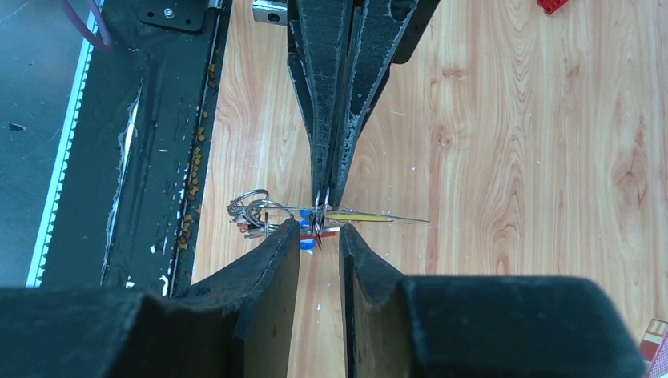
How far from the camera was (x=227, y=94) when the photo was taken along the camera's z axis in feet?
1.27

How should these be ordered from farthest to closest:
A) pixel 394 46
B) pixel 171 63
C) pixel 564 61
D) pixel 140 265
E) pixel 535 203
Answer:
pixel 564 61 → pixel 535 203 → pixel 171 63 → pixel 140 265 → pixel 394 46

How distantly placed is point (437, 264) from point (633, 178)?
1.033ft

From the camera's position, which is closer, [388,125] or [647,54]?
[388,125]

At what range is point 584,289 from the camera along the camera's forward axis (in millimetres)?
34

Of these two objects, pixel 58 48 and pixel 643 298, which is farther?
pixel 643 298

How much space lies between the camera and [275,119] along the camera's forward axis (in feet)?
1.29

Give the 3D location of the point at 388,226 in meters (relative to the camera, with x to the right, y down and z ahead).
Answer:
(0.064, 0.043, 0.402)

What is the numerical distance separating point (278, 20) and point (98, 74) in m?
0.30

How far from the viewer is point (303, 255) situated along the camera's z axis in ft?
1.25

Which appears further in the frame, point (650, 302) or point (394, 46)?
point (650, 302)

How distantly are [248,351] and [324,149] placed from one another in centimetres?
8.0

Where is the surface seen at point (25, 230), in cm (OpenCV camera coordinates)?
(-30.6, 4.1, 33.5)

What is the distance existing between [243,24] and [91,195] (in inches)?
9.87

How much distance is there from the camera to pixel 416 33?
0.16m

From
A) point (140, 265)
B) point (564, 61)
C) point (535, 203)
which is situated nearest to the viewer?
point (140, 265)

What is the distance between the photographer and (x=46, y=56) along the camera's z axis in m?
0.36

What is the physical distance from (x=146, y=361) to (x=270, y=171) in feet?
1.16

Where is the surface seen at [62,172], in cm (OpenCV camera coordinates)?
(-27.7, -1.7, 34.6)

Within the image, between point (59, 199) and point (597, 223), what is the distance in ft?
2.09

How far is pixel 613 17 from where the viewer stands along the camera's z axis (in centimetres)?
49.8

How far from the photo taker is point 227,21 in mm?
400

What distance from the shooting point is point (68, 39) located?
36.2 centimetres
